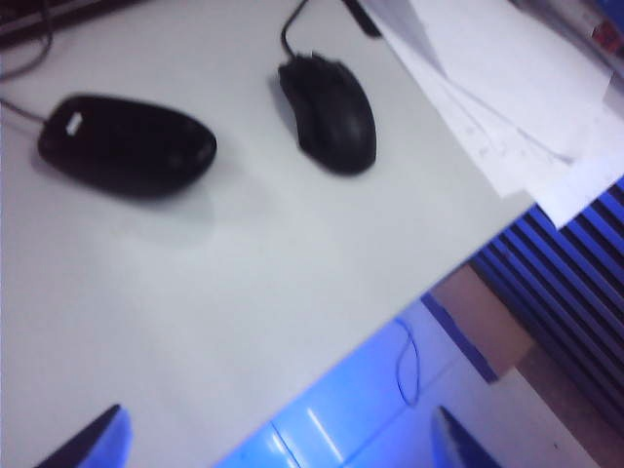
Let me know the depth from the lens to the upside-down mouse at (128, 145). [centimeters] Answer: Around 27 centimeters.
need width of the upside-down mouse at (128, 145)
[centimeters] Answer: Around 6 centimeters.
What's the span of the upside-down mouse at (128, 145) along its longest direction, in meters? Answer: Around 0.10 meters.
